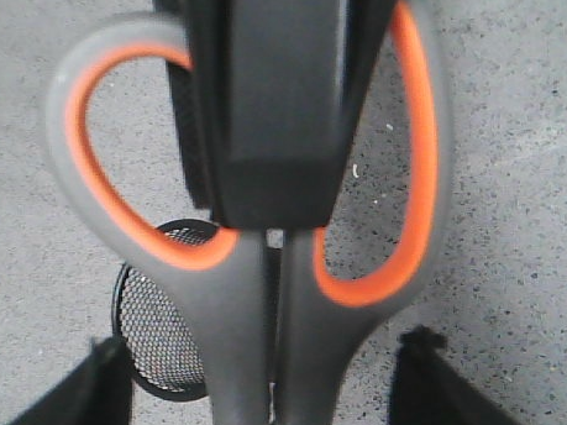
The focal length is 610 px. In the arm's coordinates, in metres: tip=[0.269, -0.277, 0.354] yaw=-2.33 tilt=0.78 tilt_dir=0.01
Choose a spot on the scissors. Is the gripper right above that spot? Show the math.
Scissors: at (263, 310)
Spot straight below the gripper: (298, 378)
Error right in the picture: about -0.003 m
Error up in the picture: about 0.014 m
Picture right, in the arm's axes = (cos(yaw), sin(yaw)) = (cos(-2.33), sin(-2.33)) = (-0.688, -0.725)
Picture up, in the arm's axes = (-sin(yaw), cos(yaw)) = (0.725, -0.688)
Move = error right * picture right + error up * picture up = -0.003 * (-0.688, -0.725) + 0.014 * (0.725, -0.688) = (0.012, -0.007) m
Target = tip + move = (0.269, -0.277) + (0.012, -0.007) = (0.281, -0.284) m
Length of the move = sqrt(0.012^2 + (-0.007)^2) = 0.014 m
Lined up (within 0.02 m)? 0.014 < 0.02, so yes
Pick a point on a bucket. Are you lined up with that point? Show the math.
Bucket: at (158, 334)
Spot straight below the gripper: (298, 378)
Error right in the picture: about -0.168 m
Error up in the picture: about 0.002 m
Picture right, in the arm's axes = (cos(yaw), sin(yaw)) = (cos(-2.33), sin(-2.33)) = (-0.688, -0.725)
Picture up, in the arm's axes = (-sin(yaw), cos(yaw)) = (0.725, -0.688)
Move = error right * picture right + error up * picture up = -0.168 * (-0.688, -0.725) + 0.002 * (0.725, -0.688) = (0.117, 0.120) m
Target = tip + move = (0.269, -0.277) + (0.117, 0.120) = (0.386, -0.157) m
Length of the move = sqrt(0.117^2 + 0.120^2) = 0.168 m
Lined up (within 0.02 m)? 0.168 >= 0.02, so no
